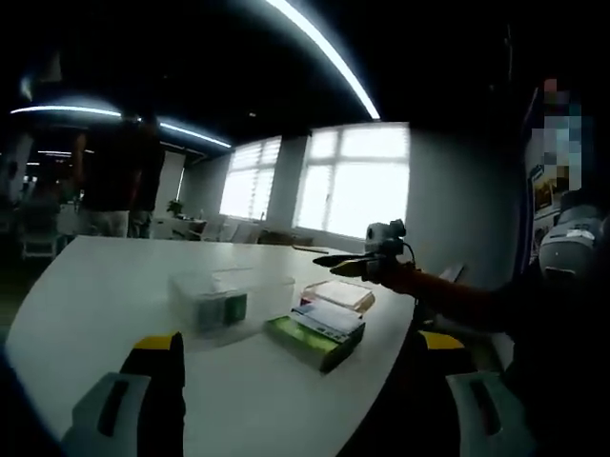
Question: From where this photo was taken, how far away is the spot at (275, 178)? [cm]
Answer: 371.6

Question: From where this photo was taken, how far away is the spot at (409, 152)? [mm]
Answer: 2295

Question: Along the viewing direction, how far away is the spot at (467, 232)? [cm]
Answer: 182.3

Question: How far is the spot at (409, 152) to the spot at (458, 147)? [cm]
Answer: 75.6

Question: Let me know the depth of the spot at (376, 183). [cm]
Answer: 260.2

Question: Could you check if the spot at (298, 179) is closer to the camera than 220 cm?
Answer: nope

